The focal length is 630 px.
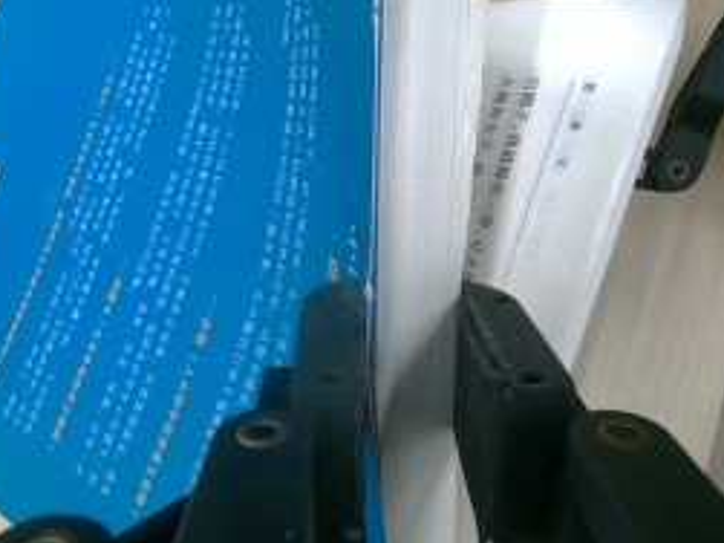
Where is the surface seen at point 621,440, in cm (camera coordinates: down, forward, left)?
(1.9, 6.9, -2.9)

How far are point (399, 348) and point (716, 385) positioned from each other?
0.701 ft

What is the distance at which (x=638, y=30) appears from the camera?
0.496 ft

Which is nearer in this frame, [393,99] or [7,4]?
[393,99]

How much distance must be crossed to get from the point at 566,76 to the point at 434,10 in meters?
0.076

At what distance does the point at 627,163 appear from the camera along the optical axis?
0.474 feet

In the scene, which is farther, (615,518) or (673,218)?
(673,218)

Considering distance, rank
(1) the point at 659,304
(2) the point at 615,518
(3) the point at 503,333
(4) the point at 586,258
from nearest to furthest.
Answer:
(2) the point at 615,518 < (3) the point at 503,333 < (4) the point at 586,258 < (1) the point at 659,304

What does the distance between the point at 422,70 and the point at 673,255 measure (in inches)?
8.53

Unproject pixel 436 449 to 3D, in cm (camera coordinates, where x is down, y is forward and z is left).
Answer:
(3.0, 10.5, -1.3)

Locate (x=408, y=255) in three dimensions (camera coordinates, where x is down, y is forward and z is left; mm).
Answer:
(-2, 95, -7)

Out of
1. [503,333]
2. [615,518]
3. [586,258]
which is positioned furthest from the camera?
[586,258]

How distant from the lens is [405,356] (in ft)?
0.320

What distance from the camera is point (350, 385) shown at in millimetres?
78

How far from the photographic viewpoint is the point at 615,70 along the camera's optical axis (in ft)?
0.493

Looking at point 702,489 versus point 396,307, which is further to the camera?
point 396,307

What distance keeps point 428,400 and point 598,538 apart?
0.140 feet

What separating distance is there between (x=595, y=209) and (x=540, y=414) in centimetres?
8.2

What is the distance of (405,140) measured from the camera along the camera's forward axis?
9.2 cm

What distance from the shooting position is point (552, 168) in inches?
5.63

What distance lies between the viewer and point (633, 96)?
0.147m

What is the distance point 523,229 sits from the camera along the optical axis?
13.9 centimetres

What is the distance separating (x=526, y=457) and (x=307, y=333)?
3.6cm
